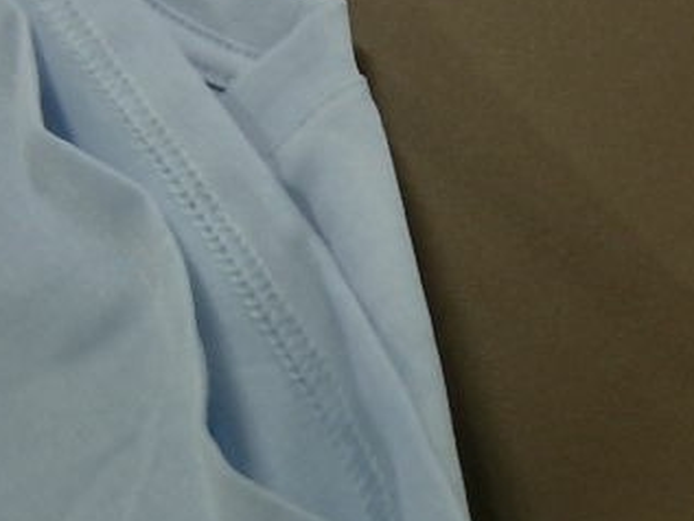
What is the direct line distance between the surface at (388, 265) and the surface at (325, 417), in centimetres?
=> 3.2 centimetres
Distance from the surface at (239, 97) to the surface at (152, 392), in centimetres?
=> 6.1 centimetres
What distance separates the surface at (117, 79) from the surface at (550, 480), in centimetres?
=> 11.8 centimetres
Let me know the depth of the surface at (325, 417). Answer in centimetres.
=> 17.7 centimetres
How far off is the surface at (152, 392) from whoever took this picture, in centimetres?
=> 19.3 centimetres
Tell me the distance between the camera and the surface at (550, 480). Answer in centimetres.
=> 19.5 centimetres
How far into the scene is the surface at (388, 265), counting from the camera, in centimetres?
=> 19.1 centimetres
